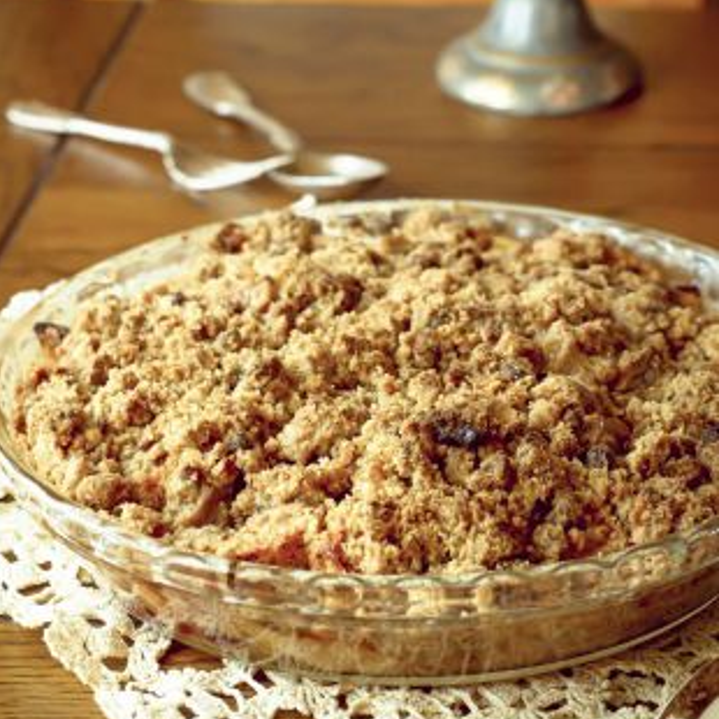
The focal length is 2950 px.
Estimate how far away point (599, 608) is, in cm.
97.1
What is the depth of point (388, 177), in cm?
135.0
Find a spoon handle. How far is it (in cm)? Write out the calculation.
Position in the image: (82, 126)
Opposite edges: (5, 112), (170, 144)
Apparent size = √((170 - 5)² + (144 - 112)²) = 168 px
Real size ≈ 8.0 cm
Depth = focal length × real size / apparent size = 2950 × 8.0 / 168 = 140.5 cm
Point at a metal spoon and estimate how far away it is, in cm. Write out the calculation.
Position in the image: (165, 144)
Opposite edges: (8, 107), (281, 165)
Apparent size = √((281 - 8)² + (165 - 107)²) = 279 px
Real size ≈ 12.9 cm
Depth = focal length × real size / apparent size = 2950 × 12.9 / 279 = 136.4 cm
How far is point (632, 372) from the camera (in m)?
1.060
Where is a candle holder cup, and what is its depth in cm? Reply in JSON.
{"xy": [539, 5], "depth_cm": 143.7}
